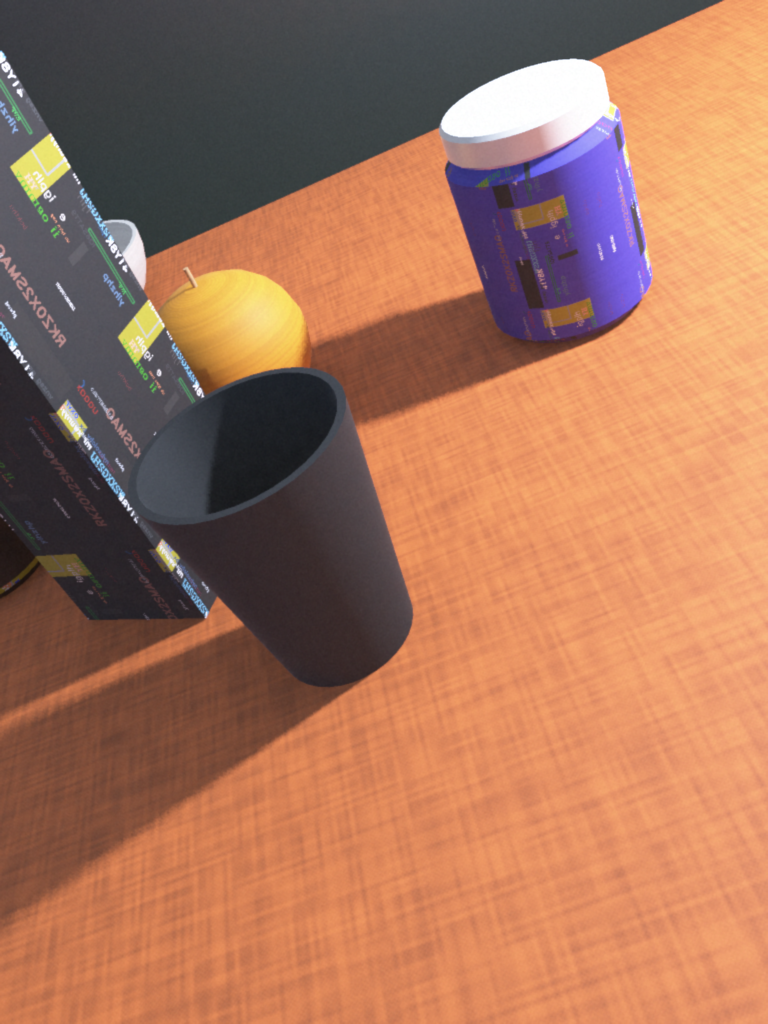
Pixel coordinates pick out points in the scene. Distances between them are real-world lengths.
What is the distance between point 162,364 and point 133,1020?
0.232m

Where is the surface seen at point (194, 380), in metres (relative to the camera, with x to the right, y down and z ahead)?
(-0.080, -0.055, 0.394)

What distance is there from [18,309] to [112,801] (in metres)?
0.175

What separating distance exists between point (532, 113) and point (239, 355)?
6.61 inches

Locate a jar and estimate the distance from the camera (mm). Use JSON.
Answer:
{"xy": [548, 201], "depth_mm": 396}

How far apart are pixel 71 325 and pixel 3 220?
41mm

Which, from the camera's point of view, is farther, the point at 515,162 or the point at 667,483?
the point at 515,162

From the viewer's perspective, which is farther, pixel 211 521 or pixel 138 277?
pixel 138 277

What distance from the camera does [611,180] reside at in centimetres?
40.1

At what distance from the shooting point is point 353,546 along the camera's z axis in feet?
0.986

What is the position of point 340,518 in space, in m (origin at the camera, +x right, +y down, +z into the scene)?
(-0.014, 0.002, 0.291)

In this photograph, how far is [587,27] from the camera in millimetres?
984

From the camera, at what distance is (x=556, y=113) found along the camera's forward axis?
0.379 m

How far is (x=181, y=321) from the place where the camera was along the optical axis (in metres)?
0.447

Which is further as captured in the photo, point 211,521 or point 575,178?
point 575,178

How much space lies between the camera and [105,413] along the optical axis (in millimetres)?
346

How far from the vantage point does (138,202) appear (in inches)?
39.96

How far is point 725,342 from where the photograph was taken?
15.84 inches
